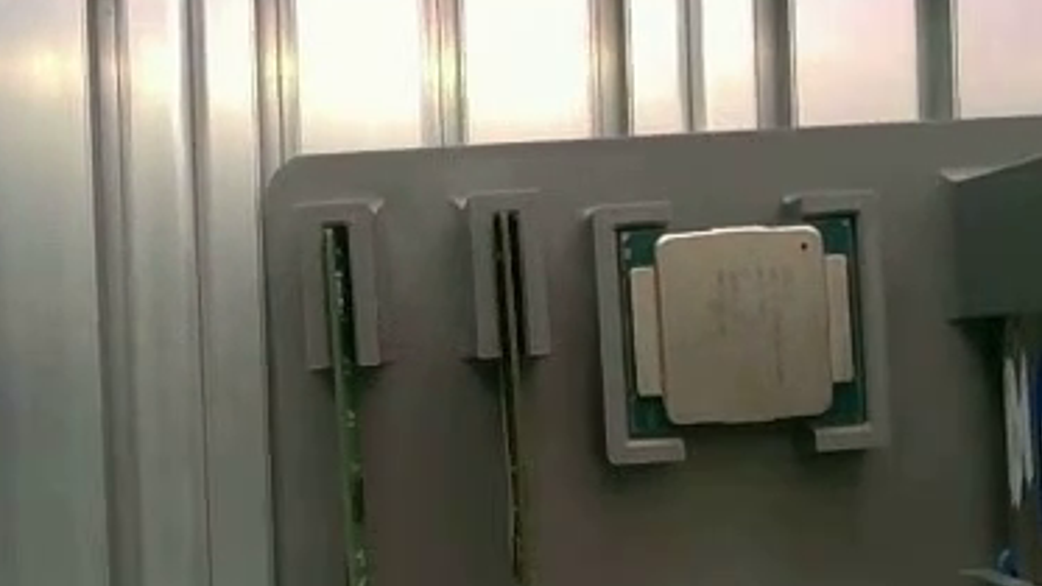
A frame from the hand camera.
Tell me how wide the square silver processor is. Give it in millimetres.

About 38 millimetres.

